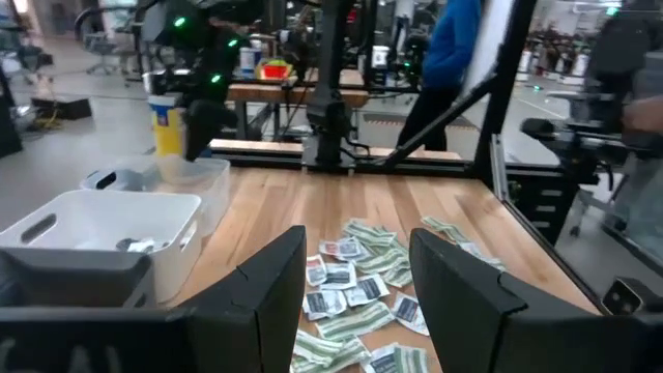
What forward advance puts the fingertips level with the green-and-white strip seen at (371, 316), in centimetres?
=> 23
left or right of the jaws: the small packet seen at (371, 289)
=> right
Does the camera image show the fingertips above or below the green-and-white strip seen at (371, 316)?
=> above
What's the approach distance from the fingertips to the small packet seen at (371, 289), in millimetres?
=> 268
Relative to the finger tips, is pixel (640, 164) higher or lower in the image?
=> higher
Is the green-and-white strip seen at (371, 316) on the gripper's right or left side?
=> right
